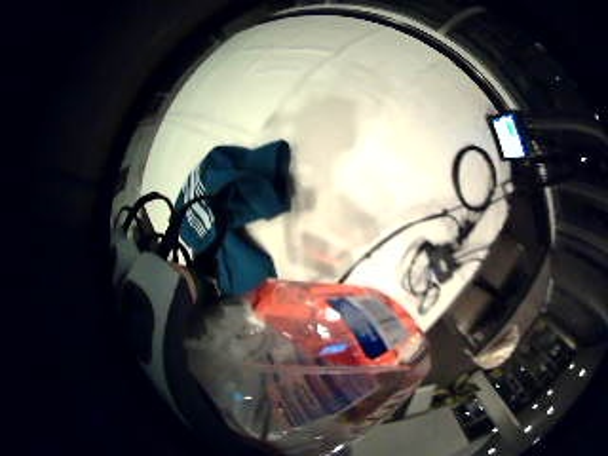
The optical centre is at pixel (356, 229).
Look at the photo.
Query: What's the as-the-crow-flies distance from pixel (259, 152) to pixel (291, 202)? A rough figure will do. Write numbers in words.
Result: four inches
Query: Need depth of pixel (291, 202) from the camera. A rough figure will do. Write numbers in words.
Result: nine inches
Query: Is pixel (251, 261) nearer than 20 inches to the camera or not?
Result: yes
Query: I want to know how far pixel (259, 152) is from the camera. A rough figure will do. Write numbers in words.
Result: eight inches
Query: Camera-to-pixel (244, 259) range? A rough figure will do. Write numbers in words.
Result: ten inches
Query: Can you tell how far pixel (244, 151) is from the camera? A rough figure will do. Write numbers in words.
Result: eight inches
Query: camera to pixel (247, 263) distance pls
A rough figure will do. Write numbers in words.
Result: ten inches
